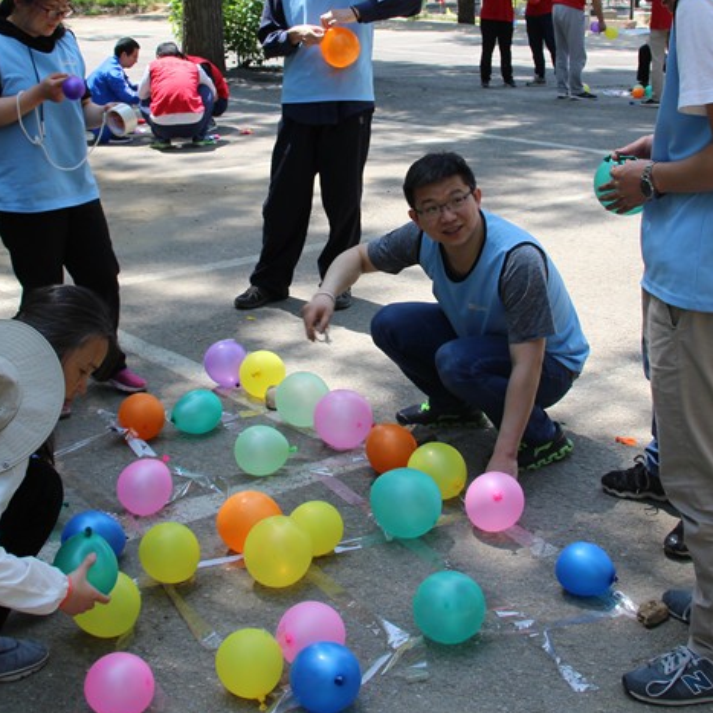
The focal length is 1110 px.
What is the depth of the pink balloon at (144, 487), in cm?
364.1
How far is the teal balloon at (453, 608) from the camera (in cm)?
289.8
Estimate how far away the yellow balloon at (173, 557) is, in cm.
318.0
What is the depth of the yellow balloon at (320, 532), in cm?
332.8
